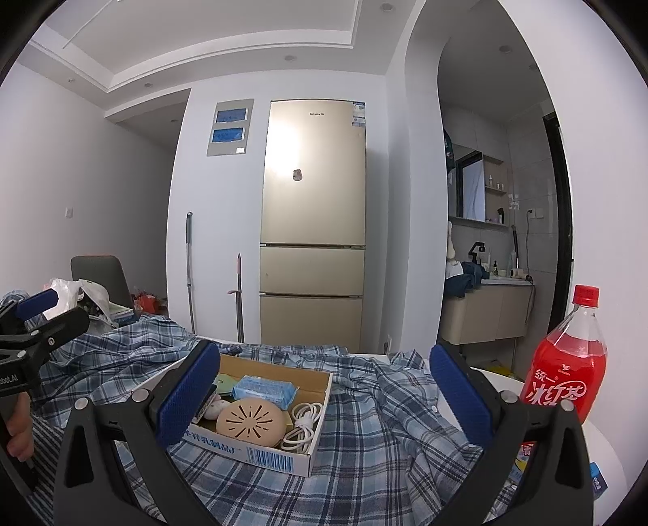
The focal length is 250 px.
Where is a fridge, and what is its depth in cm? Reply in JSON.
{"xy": [311, 276], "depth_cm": 122.8}
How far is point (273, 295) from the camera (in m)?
1.236
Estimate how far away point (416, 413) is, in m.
0.256
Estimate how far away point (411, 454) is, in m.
0.206
